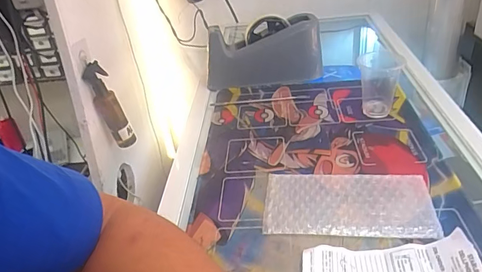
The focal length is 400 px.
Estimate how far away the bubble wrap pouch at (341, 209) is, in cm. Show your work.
Opposite edges: (264, 207), (434, 207)
Physical span ~ 18.1 cm
Span in the image = 434 - 264 = 170 px
Distance from the camera = focal length * physical span / span in the image = 400 * 18.1 / 170 = 42.6 cm
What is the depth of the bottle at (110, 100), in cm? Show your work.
Opposite edges: (88, 62), (127, 147)
Physical span ~ 17.4 cm
Span in the image = sqrt((127 - 88)**2 + (147 - 62)**2) = 94 px
Distance from the camera = focal length * physical span / span in the image = 400 * 17.4 / 94 = 74.0 cm
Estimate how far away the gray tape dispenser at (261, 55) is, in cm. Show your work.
Opposite edges: (207, 56), (321, 45)
Physical span ~ 20.0 cm
Span in the image = sqrt((321 - 207)**2 + (56 - 45)**2) = 115 px
Distance from the camera = focal length * physical span / span in the image = 400 * 20.0 / 115 = 69.6 cm
